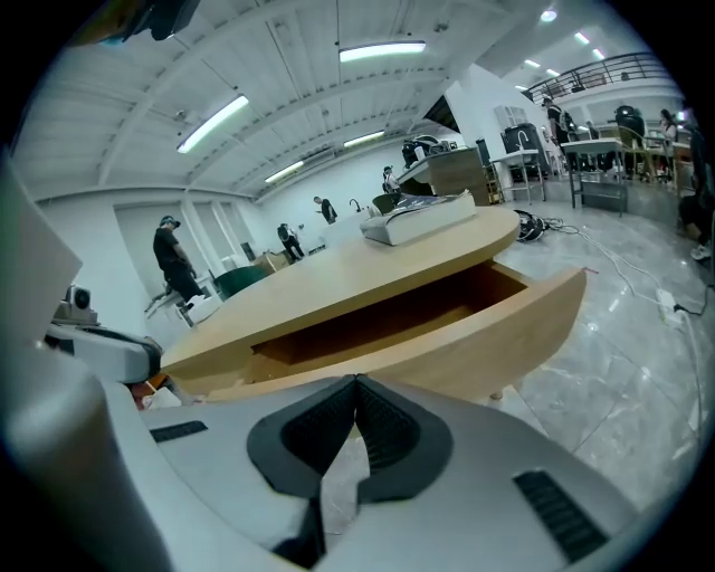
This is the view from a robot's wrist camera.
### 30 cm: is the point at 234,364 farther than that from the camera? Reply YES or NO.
NO

